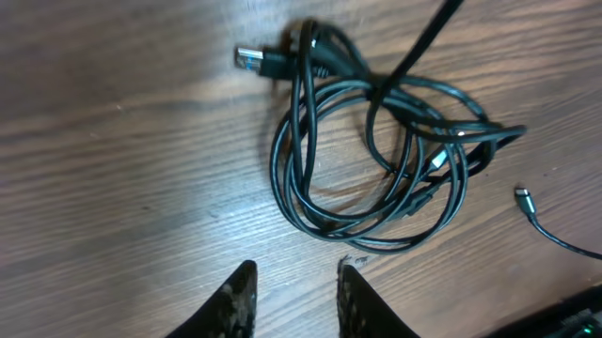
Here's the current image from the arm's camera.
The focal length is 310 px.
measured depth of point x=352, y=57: 0.171 metres
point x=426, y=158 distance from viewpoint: 0.217 metres
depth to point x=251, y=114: 0.172 metres
